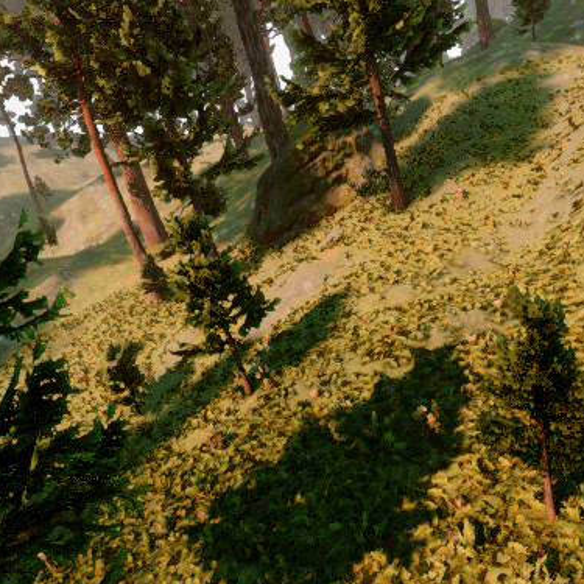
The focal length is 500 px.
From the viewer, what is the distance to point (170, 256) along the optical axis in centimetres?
4248

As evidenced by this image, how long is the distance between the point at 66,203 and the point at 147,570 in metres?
63.8

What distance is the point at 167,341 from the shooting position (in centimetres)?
2782

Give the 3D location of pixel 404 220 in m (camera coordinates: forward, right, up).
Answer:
(22.43, 5.09, 3.15)

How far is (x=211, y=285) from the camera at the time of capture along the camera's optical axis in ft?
49.7

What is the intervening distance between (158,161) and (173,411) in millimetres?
13388

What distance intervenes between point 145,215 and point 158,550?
3427 cm

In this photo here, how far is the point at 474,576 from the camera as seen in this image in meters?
6.85

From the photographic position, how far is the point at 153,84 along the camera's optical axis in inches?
1045

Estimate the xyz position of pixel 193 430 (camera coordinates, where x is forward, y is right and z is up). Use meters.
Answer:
(17.03, -3.33, -4.81)

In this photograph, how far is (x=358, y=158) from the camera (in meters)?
31.8

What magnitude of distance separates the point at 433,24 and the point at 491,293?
44.7 feet

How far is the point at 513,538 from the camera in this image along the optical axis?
709 cm

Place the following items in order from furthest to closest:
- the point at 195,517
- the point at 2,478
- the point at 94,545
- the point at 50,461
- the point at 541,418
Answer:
the point at 94,545
the point at 195,517
the point at 541,418
the point at 2,478
the point at 50,461

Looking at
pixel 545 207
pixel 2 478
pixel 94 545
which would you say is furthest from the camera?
pixel 545 207

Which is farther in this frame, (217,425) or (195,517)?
(217,425)

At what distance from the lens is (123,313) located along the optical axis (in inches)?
1347

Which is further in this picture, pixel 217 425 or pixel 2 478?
pixel 217 425

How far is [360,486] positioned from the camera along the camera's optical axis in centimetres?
942

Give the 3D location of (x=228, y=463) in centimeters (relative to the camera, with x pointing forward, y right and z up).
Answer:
(1313, -168, -460)

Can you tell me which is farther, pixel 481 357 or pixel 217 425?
pixel 217 425

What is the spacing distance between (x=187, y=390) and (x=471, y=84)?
2726cm

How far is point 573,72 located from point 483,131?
7.30 meters
